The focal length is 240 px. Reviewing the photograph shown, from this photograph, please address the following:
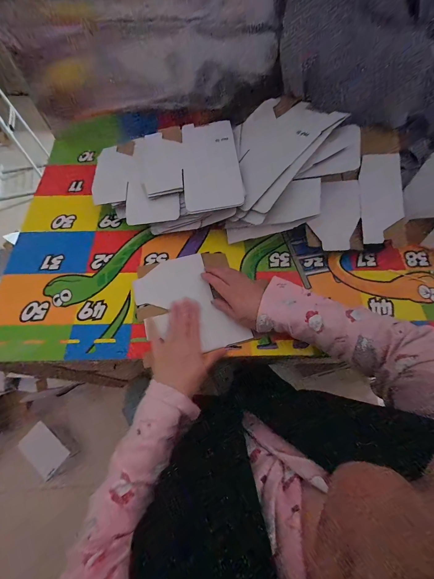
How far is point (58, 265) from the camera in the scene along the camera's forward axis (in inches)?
19.43

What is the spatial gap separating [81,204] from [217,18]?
478mm

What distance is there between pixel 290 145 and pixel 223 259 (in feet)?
0.818

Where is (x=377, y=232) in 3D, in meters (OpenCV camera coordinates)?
(0.313, -0.111, 0.470)

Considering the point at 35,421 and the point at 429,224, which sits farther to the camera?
the point at 35,421

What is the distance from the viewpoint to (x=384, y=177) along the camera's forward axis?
0.474 meters

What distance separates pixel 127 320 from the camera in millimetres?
443

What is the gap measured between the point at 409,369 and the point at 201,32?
28.82 inches

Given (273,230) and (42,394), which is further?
(42,394)

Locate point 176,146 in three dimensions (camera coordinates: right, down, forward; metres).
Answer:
(-0.089, -0.315, 0.531)

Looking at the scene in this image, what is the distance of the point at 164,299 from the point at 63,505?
3.251 feet

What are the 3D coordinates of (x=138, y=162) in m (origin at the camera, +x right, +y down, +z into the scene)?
(-0.174, -0.279, 0.532)

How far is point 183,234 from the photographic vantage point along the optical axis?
0.514 metres

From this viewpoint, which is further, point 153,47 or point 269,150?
point 153,47

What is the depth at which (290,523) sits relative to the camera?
0.179 meters

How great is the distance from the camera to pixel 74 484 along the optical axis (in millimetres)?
905

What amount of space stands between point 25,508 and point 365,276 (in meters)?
1.336

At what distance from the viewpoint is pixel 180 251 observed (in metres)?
0.501

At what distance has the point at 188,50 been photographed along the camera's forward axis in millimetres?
543

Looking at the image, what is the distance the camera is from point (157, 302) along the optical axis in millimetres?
454

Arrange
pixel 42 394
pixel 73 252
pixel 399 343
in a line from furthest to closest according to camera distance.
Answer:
pixel 42 394
pixel 73 252
pixel 399 343

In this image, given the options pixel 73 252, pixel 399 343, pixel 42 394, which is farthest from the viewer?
pixel 42 394

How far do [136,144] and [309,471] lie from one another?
26.88 inches
